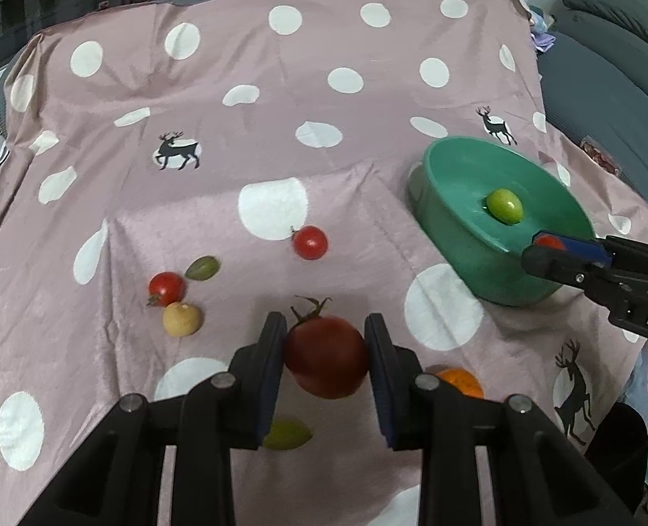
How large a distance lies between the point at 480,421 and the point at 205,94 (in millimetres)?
591

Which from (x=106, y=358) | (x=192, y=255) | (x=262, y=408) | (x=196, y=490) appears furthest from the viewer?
(x=192, y=255)

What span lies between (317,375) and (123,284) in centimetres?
20.1

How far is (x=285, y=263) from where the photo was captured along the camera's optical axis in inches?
10.89

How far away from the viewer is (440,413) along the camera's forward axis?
0.219 ft

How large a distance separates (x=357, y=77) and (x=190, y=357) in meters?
0.559

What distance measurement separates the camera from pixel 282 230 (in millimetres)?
295

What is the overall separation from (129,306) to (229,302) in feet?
0.277

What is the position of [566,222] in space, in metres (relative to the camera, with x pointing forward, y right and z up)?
(0.283, 0.284, 0.042)

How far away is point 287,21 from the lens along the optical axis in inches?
18.45

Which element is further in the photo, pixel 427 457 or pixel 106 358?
pixel 106 358

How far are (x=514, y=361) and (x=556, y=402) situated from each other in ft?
0.272

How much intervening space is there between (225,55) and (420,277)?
1.681ft

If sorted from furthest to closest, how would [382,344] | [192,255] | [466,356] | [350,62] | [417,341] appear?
[350,62], [192,255], [417,341], [466,356], [382,344]

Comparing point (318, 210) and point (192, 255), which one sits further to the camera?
point (318, 210)

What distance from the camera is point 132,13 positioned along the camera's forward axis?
0.340 metres

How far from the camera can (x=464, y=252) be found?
232 mm

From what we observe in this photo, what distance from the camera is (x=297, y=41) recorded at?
1.607 feet

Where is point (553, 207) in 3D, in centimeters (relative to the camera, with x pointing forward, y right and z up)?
(30.1, 27.9, 6.3)

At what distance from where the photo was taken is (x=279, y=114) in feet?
1.461

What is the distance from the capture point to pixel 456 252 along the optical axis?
0.241 metres

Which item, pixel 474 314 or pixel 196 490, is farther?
pixel 474 314

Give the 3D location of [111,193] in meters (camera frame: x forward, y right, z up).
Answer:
(0.295, -0.248, 0.076)
